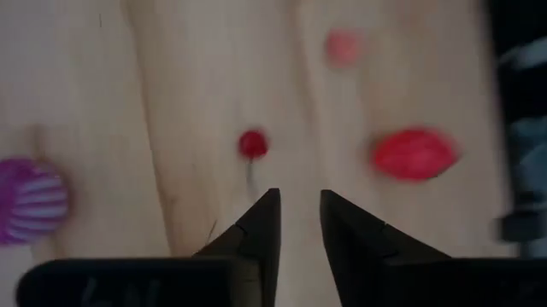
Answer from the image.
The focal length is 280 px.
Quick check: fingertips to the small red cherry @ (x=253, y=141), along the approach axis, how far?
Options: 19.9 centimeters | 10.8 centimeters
10.8 centimeters

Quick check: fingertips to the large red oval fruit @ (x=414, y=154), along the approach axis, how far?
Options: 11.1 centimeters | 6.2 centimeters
11.1 centimeters

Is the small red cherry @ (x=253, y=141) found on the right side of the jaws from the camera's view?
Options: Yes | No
No

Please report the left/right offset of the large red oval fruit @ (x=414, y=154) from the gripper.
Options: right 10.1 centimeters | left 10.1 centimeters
right 10.1 centimeters

